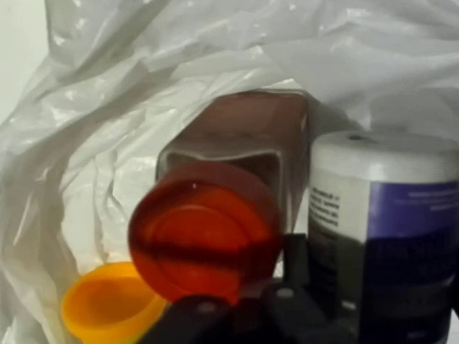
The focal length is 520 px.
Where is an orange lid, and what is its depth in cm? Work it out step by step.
Location: (206, 241)
Endpoints: (130, 229), (280, 234)
Apparent span = sqrt((280 - 130)^2 + (234 - 229)^2) = 150 px
Physical span ≈ 4.3 cm
Distance = focal length * physical span / apparent span = 520 * 4.3 / 150 = 14.9 cm
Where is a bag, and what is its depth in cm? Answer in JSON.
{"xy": [196, 18], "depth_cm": 17.1}
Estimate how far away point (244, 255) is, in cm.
14.6
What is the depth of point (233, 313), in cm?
12.2
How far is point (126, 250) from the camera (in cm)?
27.6
